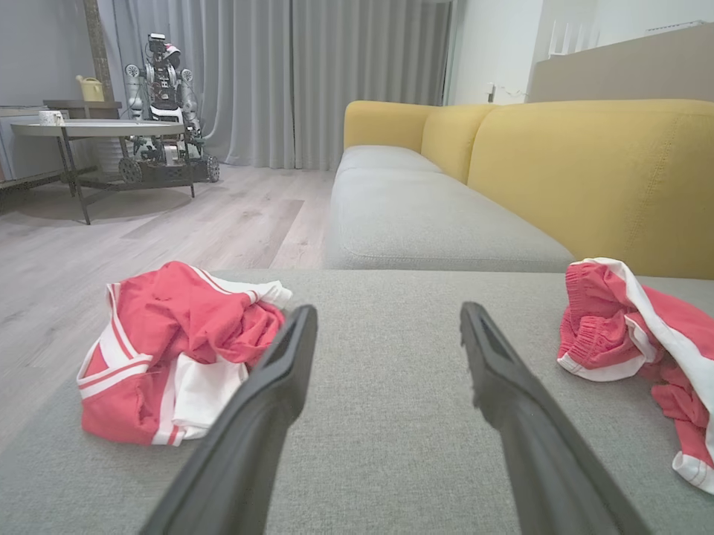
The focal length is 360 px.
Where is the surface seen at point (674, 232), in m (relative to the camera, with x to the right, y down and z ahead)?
(0.647, -0.074, 0.682)

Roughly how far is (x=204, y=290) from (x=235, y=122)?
382.6 centimetres

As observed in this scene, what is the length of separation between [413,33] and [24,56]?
2983 mm

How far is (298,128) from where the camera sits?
3764 mm

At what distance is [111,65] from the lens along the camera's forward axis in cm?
305.2

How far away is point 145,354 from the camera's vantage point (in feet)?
0.967

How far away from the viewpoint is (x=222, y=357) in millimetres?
293

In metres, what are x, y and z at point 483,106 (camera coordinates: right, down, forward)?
(0.643, -0.822, 1.833)

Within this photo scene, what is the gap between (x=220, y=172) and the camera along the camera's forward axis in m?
3.445

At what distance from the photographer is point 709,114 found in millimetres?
630

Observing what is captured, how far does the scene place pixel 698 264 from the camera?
2.322ft

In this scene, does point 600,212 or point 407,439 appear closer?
point 407,439

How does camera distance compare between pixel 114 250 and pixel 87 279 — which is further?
pixel 114 250

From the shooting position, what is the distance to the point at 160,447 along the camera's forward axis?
264 millimetres

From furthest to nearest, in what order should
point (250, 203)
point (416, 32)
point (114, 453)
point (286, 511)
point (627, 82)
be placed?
point (416, 32), point (250, 203), point (627, 82), point (114, 453), point (286, 511)

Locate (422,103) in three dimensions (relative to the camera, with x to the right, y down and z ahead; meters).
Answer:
(0.655, -1.641, 3.652)

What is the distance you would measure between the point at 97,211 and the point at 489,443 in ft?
8.054

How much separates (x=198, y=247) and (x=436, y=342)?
5.017 feet

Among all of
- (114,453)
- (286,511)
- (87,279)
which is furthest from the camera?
(87,279)

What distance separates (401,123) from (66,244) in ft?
7.400

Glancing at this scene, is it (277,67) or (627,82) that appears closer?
(627,82)

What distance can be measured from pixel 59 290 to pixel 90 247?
0.417 meters

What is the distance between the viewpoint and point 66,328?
106.1cm
